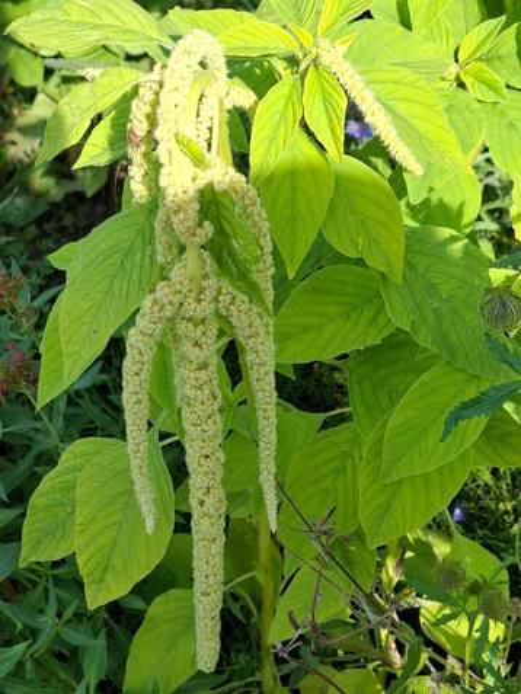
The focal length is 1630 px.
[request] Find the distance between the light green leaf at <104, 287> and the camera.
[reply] 106.5 centimeters
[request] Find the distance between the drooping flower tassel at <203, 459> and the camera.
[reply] 102.4 centimeters
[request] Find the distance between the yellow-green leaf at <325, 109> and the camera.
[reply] 107.5 centimeters
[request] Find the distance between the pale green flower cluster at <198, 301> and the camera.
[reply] 96.3 centimeters
